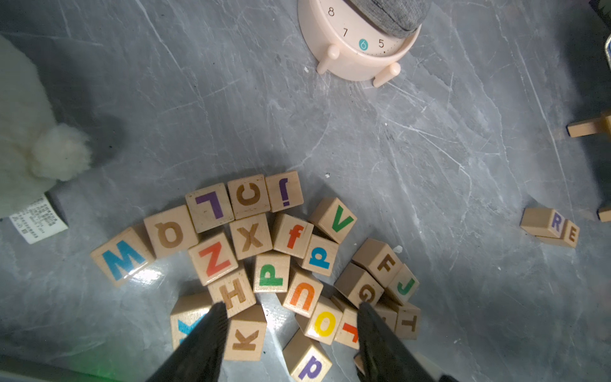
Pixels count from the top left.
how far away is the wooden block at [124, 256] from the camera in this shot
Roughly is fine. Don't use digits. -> One hundred forty-seven millimetres
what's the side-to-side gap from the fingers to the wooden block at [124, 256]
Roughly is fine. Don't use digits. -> Left one hundred eighteen millimetres
